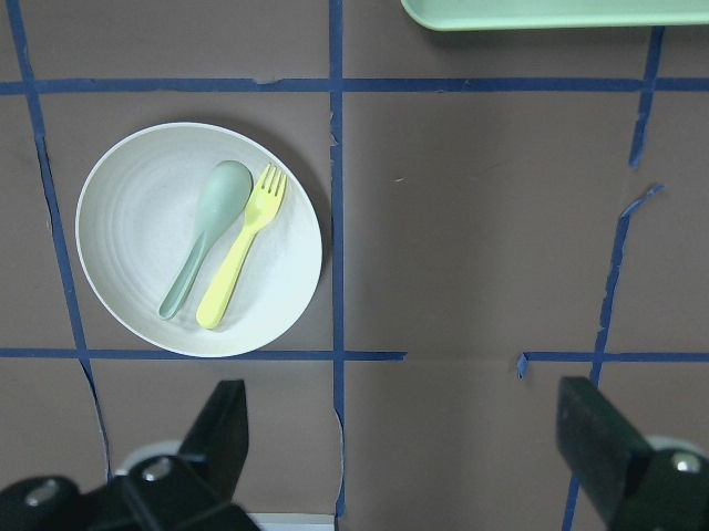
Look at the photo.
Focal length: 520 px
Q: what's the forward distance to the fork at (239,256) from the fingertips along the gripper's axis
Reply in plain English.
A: Something like 27.4cm.
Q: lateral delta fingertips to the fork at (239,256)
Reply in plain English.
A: It comes to 12.1cm left.
